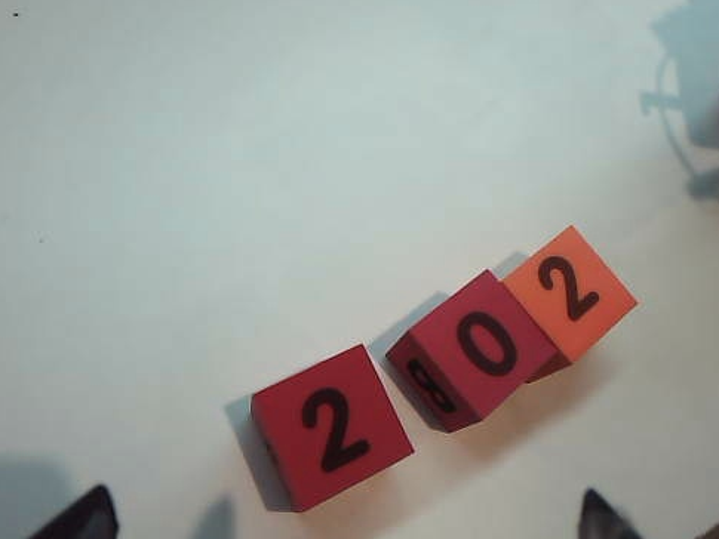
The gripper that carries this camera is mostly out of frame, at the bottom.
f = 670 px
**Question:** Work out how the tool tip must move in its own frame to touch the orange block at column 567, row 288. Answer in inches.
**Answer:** right: 3.2, down: 3.6 and forward: 8.0

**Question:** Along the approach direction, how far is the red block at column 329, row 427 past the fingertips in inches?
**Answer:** 5.4

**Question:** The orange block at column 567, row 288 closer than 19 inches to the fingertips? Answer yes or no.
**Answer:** Yes.

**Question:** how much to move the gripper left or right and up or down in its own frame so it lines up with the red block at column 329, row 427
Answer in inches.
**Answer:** left: 1.0 and down: 4.7

